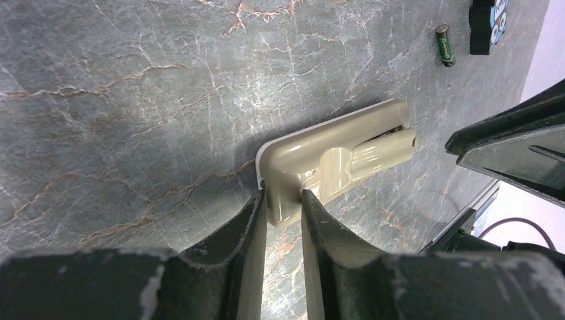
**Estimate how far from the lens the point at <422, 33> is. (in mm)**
It's roughly 230 mm from the lens.

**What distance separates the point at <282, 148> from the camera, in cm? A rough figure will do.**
Around 14 cm.

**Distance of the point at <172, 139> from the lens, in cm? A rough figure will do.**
12 cm.

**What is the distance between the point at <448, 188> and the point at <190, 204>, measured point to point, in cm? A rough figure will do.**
Somewhere around 37 cm.

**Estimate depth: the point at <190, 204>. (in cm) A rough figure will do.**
13 cm from the camera.

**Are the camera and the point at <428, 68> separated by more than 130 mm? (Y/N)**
Y

